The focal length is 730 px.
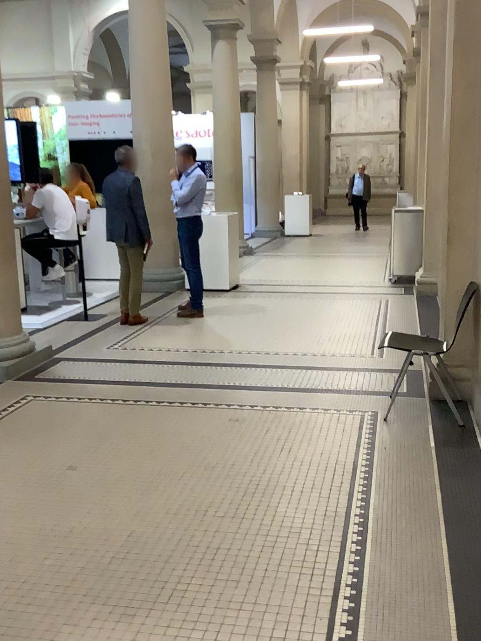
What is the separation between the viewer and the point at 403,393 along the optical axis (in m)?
4.91

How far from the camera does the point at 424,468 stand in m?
3.69

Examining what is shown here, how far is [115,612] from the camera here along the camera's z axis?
8.41 feet

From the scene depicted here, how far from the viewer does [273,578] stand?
8.99 feet

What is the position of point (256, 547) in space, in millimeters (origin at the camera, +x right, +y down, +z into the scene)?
(64, 919, 2968)

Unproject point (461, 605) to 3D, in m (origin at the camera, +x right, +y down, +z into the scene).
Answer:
(0.77, 0.99, 2.52)

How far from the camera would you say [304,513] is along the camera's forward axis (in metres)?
3.26

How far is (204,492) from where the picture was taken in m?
3.49

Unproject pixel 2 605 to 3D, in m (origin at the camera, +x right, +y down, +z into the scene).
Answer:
(-0.84, 1.01, 2.64)

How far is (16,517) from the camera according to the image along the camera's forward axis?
3309 mm

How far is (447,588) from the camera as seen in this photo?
263 centimetres

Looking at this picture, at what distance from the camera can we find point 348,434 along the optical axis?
13.8 ft
